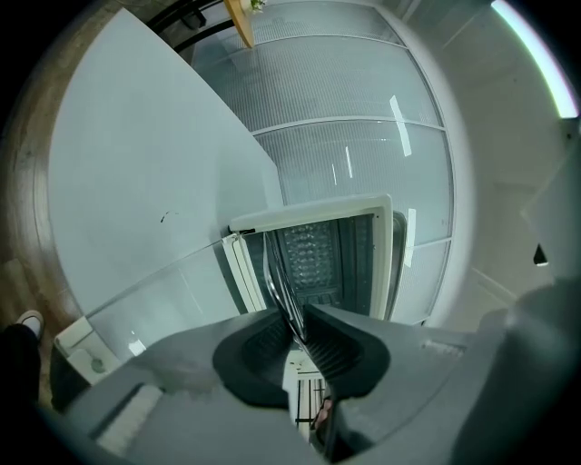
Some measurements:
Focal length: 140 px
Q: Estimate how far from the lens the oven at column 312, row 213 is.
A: The z-distance from the camera to the oven at column 312, row 213 is 7.3 inches.
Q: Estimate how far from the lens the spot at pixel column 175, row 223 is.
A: The z-distance from the camera to the spot at pixel column 175, row 223 is 4.8 inches.
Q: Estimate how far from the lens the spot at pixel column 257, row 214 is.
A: The z-distance from the camera to the spot at pixel column 257, row 214 is 7.6 inches.
